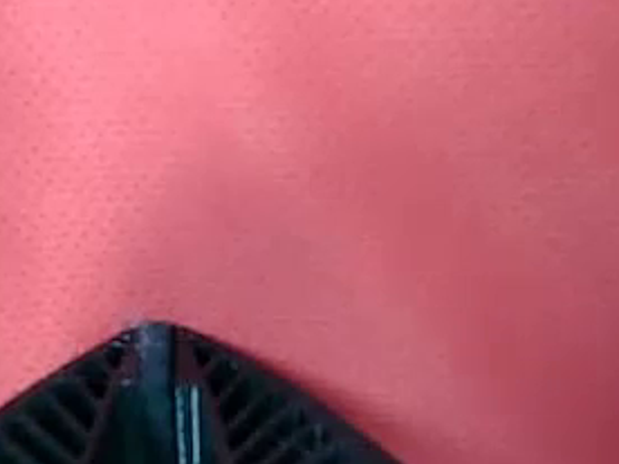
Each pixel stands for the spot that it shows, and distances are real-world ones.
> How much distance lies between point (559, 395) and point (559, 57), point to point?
0.040 m
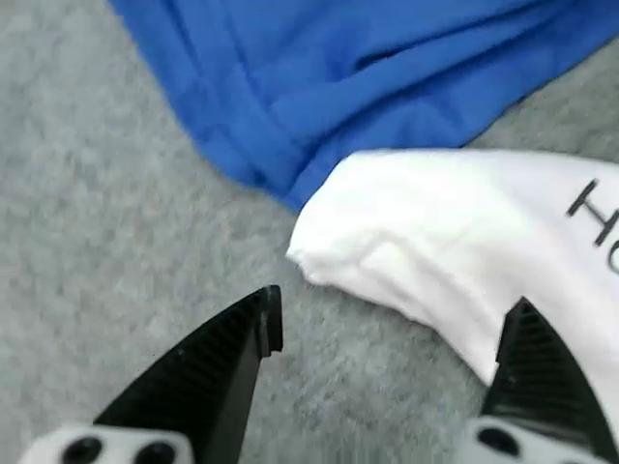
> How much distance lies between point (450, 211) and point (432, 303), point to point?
0.033 m
